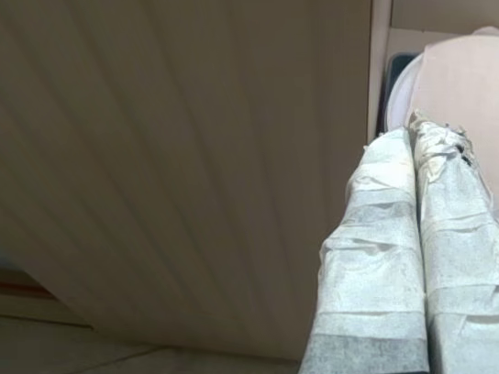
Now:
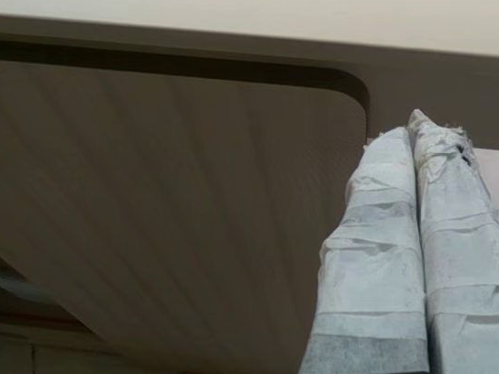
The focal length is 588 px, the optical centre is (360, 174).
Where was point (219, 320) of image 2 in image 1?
[192, 271]
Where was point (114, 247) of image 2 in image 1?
[48, 159]
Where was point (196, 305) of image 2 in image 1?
[162, 250]
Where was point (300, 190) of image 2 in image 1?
[279, 35]
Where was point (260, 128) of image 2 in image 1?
out of view
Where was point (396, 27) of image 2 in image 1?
out of view
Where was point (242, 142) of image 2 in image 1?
out of view
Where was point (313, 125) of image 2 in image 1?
out of view
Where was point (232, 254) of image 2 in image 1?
[196, 162]
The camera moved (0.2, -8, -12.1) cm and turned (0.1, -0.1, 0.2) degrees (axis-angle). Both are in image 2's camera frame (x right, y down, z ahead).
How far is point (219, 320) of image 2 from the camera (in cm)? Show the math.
Match in image 1: (192, 271)
Lens distortion: small
With the camera's turn undone = (192, 271) rotated by (-0.1, 0.1, -0.2) degrees = (193, 273)
Parallax in y = 273 - 320 = -47 px
Pixels from centre = 273 - 174 = 99 px
Depth = (focal length × move down - pixels from centre × move ahead) / parallax = (588 × (-8) - 99 × (-12.1)) / (-47) = (-4704 - (-1197.9)) / (-47) = -3506.1 / (-47) = 74.6 cm
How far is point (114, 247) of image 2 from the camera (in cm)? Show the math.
Match in image 1: (48, 159)
Lens distortion: small
With the camera's turn undone = (48, 159) rotated by (-0.1, 0.1, -0.2) degrees = (49, 161)
Parallax in y = 161 - 247 = -86 px
Pixels from centre = 161 - 174 = -13 px
Depth = (focal length × move down - pixels from centre × move ahead) / parallax = (588 × (-8) - (-13) × (-12.1)) / (-86) = (-4704 - 157.3) / (-86) = -4861.3 / (-86) = 56.5 cm
